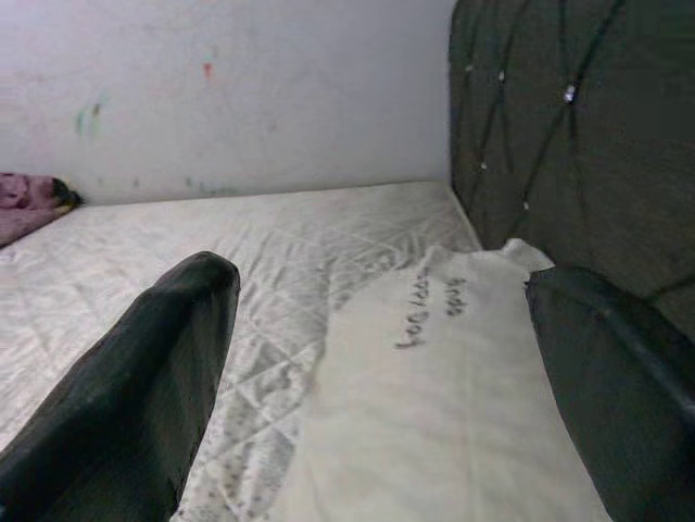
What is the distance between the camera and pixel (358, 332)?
532 millimeters
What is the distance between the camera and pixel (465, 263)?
574 millimeters
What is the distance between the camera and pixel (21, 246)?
1273 millimeters
